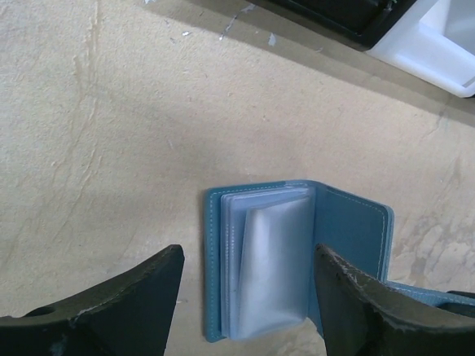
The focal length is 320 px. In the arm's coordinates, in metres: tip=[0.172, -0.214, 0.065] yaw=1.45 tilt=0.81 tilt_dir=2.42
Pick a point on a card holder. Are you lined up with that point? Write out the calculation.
Card holder: at (297, 257)
Where the gripper would land if lowered straight down: (207, 226)
Offset right in the picture ≈ 0.054 m
Offset up in the picture ≈ -0.024 m
Picture right, in the arm's axes = (cos(yaw), sin(yaw)) = (cos(1.45), sin(1.45)) = (0.121, 0.993)
Picture up, in the arm's axes = (-sin(yaw), cos(yaw)) = (-0.993, 0.121)
Move = offset right · picture right + offset up · picture up = 0.054 · (0.121, 0.993) + (-0.024) · (-0.993, 0.121) = (0.030, 0.051) m
New position = tip + move = (0.172, -0.214) + (0.030, 0.051) = (0.202, -0.163) m
Length of the move = √(0.030² + 0.051²) = 0.059 m
Lined up (within 0.02 m)? 0.059 ≥ 0.02, so no
